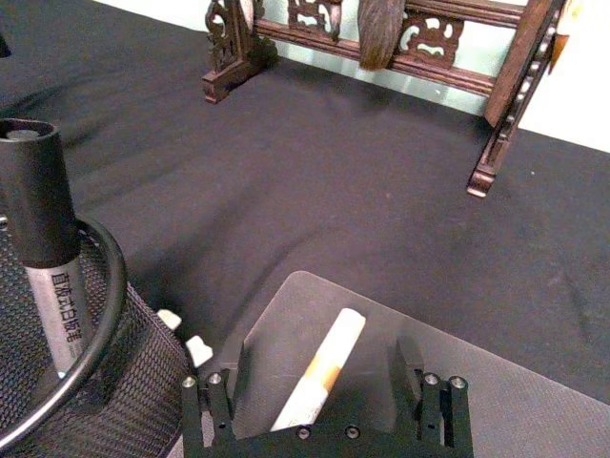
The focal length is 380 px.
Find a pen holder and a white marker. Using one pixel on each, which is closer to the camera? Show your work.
Pen holder: at (142, 382), depth ≈ 15.5 cm
White marker: at (329, 368), depth ≈ 18.8 cm
Comparison: 15.5 < 18.8
Answer: pen holder
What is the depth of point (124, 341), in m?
0.147
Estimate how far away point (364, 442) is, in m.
0.099
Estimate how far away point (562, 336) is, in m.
0.200
